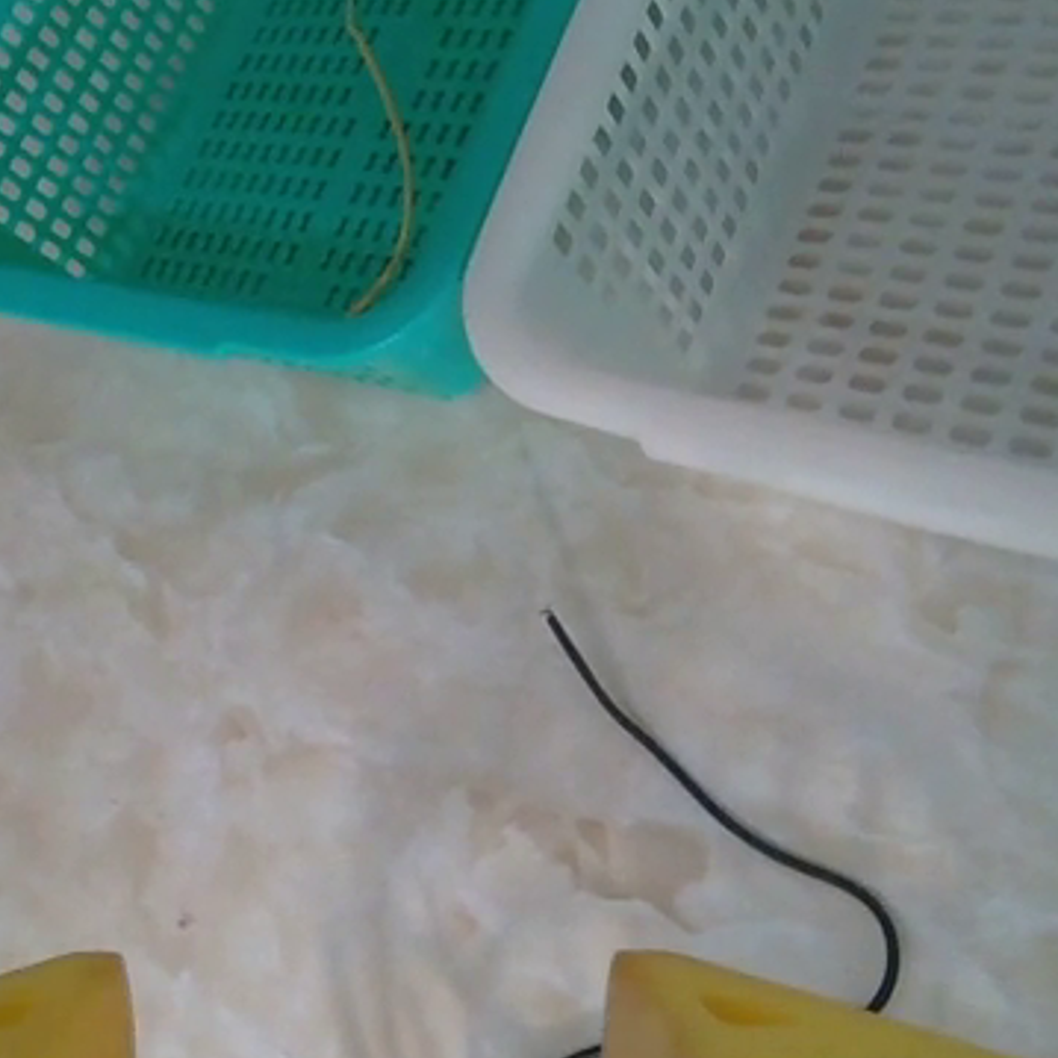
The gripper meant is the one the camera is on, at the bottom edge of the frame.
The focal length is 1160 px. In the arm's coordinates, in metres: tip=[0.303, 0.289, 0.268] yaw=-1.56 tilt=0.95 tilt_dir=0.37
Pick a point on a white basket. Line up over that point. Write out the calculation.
White basket: at (903, 198)
Spot straight below the gripper: (787, 1054)
Error right in the image ≈ 0.072 m
Error up in the image ≈ 0.246 m
Image right, in the arm's axes = (cos(yaw), sin(yaw)) = (cos(-1.56), sin(-1.56)) = (0.011, -1.000)
Image up, in the arm's axes = (-sin(yaw), cos(yaw)) = (1.000, 0.011)
Move = error right * image right + error up * image up = 0.072 * (0.011, -1.000) + 0.246 * (1.000, 0.011) = (0.247, -0.069) m
Target = tip + move = (0.303, 0.289) + (0.247, -0.069) = (0.550, 0.220) m
Length of the move = sqrt(0.247^2 + (-0.069)^2) = 0.256 m
Already lined up (within 0.02 m)? 0.256 >= 0.02, so no
